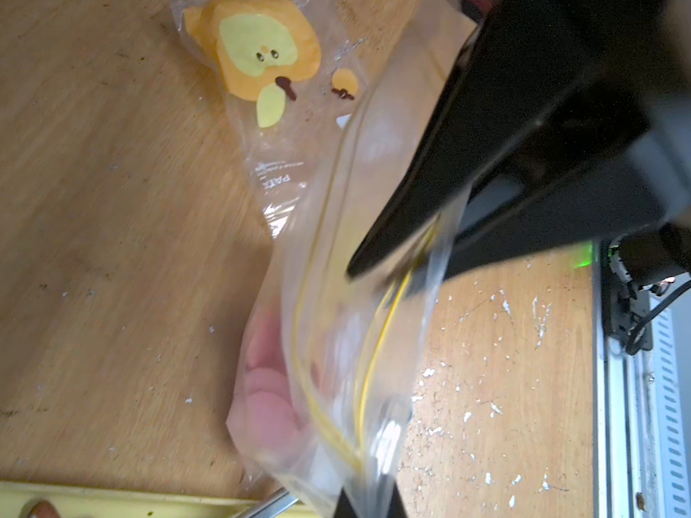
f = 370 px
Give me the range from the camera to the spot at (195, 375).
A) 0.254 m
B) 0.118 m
A)
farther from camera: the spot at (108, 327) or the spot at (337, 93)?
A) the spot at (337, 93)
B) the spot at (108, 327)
A)
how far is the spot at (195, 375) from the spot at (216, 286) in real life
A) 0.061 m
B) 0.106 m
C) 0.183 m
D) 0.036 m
A)
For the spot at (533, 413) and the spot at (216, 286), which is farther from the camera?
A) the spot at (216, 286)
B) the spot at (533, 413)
B)
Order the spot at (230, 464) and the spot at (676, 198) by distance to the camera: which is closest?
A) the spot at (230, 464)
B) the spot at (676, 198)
B)
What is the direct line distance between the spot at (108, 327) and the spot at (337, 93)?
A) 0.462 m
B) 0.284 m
B)
